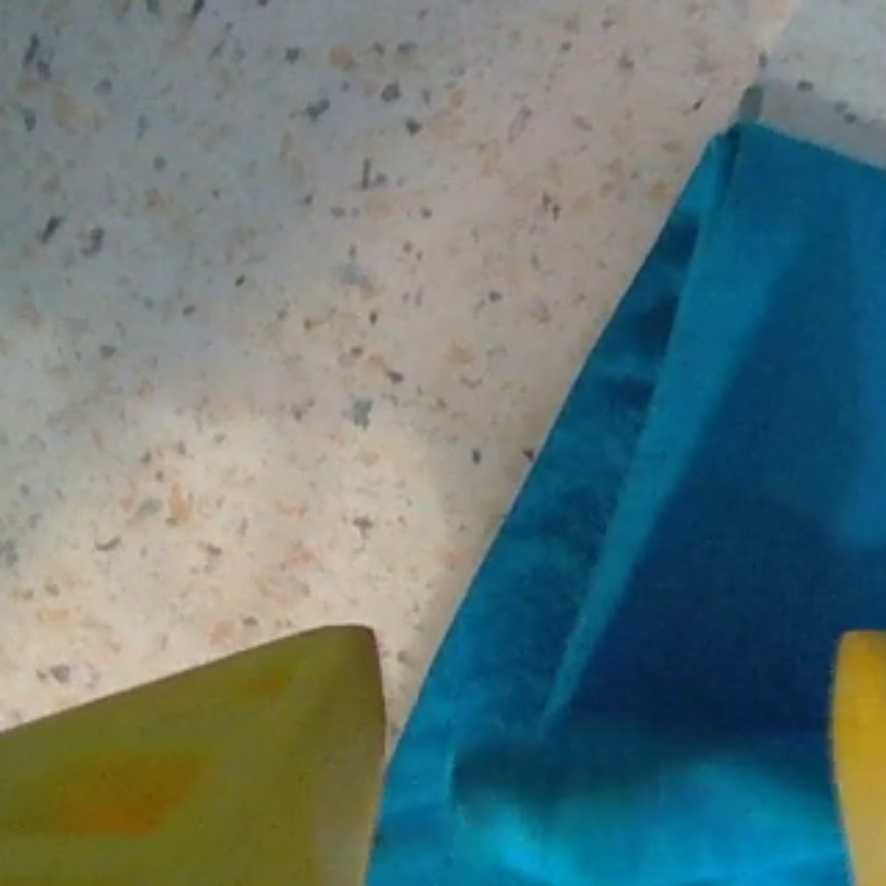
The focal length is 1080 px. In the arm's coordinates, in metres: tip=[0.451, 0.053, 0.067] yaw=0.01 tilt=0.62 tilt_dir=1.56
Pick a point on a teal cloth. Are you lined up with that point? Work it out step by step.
Teal cloth: pixel (851, 413)
Spot straight below the gripper: (602, 623)
Gap right in the picture ≈ 0.030 m
Gap up in the picture ≈ 0.026 m
Picture right, in the arm's axes = (cos(yaw), sin(yaw)) = (cos(0.01), sin(0.01)) = (1.000, 0.010)
Picture up, in the arm's axes = (-sin(yaw), cos(yaw)) = (-0.010, 1.000)
Move = gap right × picture right + gap up × picture up = 0.030 × (1.000, 0.010) + 0.026 × (-0.010, 1.000) = (0.030, 0.026) m
Target = tip + move = (0.451, 0.053) + (0.030, 0.026) = (0.481, 0.079) m
Length of the move = √(0.030² + 0.026²) = 0.040 m
Lined up (within 0.02 m)? 0.040 ≥ 0.02, so no
